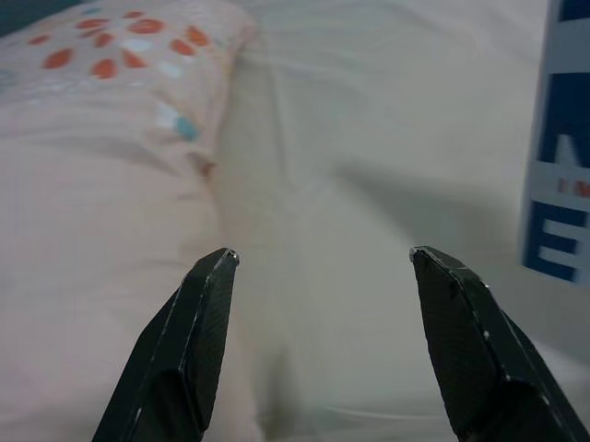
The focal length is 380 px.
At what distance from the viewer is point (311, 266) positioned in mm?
288

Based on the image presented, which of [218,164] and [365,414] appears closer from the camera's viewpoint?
[365,414]

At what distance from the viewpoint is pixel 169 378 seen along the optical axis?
6.8 cm

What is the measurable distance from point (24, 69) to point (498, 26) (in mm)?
475

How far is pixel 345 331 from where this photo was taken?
0.824ft

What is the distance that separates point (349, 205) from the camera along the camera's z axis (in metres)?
0.315

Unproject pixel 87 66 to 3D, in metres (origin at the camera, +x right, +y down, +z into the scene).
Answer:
(-0.181, -0.132, 0.318)

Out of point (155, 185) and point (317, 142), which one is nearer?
point (155, 185)

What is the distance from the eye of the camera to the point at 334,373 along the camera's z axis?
0.239 metres

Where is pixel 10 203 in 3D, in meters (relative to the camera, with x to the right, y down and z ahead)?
(-0.171, -0.011, 0.222)

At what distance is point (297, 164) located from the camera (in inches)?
14.27

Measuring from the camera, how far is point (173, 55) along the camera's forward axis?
0.357 metres

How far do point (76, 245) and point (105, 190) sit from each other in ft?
0.144

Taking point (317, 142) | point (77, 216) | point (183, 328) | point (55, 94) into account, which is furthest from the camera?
point (317, 142)

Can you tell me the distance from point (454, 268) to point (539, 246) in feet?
0.548

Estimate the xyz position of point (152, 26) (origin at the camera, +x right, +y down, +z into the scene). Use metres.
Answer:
(-0.152, -0.201, 0.386)

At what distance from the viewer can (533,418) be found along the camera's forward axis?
64mm

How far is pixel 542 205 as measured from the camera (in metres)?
0.212

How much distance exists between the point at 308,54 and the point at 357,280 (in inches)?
13.15

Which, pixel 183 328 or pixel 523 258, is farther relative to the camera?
pixel 523 258

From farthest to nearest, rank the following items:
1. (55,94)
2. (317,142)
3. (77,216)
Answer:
(317,142) > (55,94) > (77,216)

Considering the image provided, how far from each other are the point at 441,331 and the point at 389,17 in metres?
0.500
